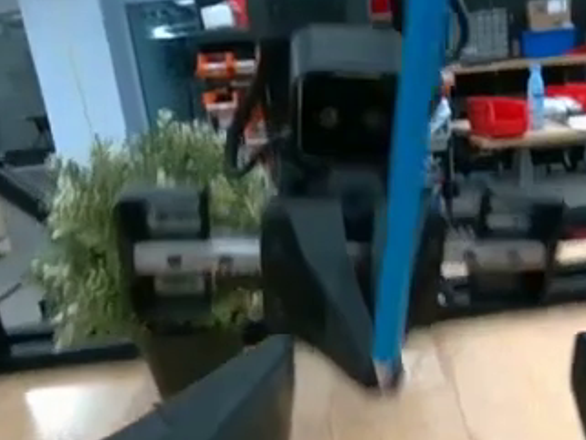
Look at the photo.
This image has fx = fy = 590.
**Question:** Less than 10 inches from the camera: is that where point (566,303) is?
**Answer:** No

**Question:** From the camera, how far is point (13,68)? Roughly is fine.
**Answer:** 200 inches

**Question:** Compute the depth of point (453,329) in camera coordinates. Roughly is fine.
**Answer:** 21 inches

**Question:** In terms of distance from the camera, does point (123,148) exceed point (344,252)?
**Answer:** Yes

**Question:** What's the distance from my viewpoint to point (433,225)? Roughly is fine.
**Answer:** 9 inches

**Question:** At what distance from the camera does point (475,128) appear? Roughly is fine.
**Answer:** 89 inches

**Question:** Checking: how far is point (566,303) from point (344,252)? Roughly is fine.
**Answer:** 17 inches

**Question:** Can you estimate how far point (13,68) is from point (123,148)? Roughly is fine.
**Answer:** 206 inches

